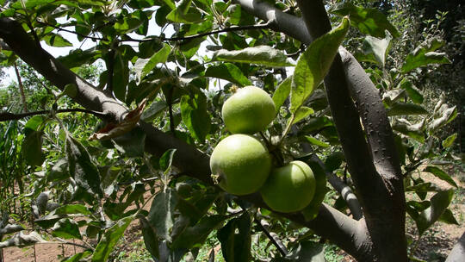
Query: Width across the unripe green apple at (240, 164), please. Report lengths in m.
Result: 0.059 m
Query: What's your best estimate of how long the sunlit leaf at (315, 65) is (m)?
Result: 0.093 m
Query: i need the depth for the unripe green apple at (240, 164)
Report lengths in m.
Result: 0.408 m
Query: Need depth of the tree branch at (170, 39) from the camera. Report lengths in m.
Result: 0.629 m
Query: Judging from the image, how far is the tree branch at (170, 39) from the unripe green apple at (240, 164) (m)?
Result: 0.293 m
